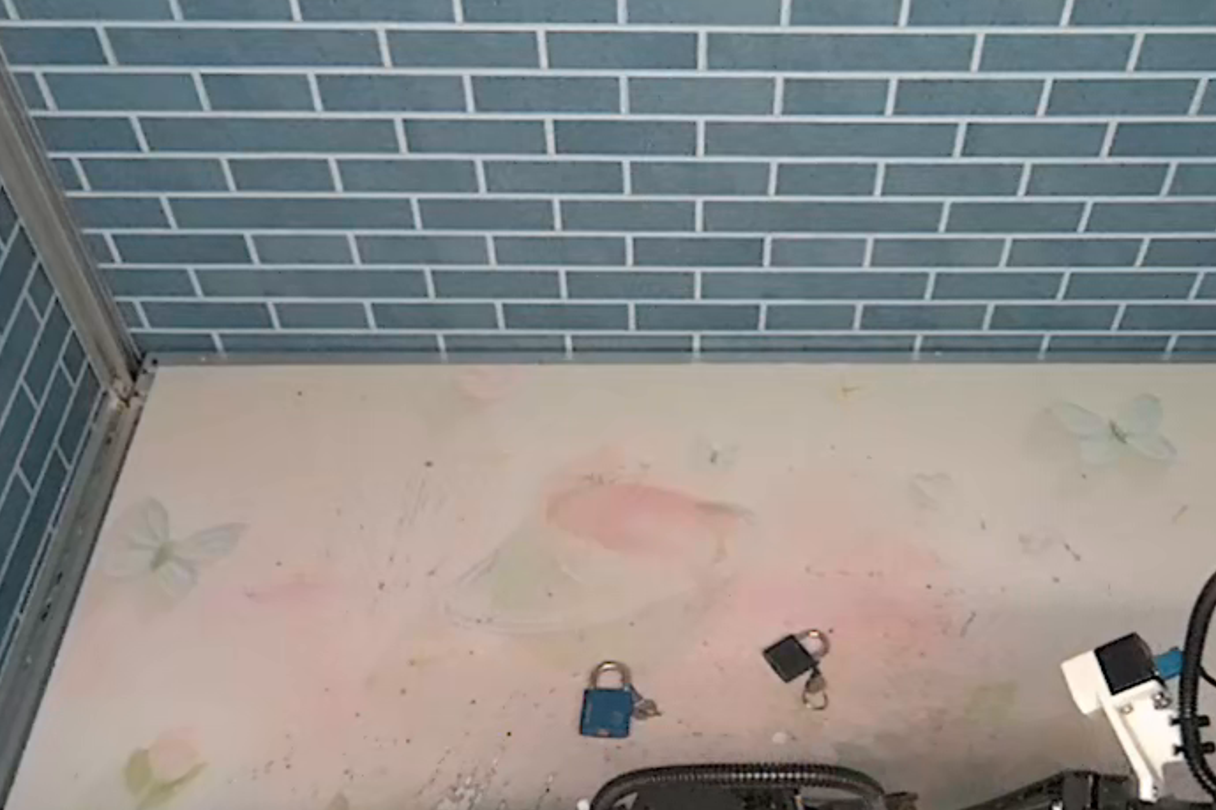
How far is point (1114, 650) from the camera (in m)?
0.72
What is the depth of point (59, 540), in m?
1.16
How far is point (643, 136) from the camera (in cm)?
107.6
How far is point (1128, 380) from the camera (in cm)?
123.7
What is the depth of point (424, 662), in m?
1.03
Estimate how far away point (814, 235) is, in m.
1.16
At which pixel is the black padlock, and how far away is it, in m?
(791, 657), 1.019 m
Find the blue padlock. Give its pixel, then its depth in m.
(606, 706), 0.986 m
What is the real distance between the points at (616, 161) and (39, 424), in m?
0.55
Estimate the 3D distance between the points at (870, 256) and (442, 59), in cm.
41.4
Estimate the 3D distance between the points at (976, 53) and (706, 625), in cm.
50.1
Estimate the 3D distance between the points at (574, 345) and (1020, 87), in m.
0.48
